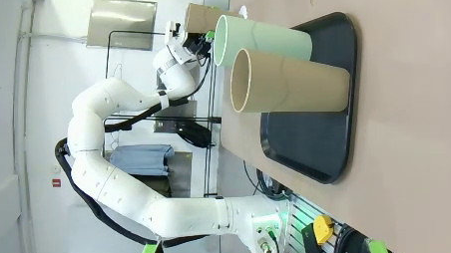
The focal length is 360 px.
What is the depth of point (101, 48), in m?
3.806
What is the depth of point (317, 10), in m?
0.592
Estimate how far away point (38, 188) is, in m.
3.888
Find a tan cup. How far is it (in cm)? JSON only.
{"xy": [268, 83], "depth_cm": 43.9}
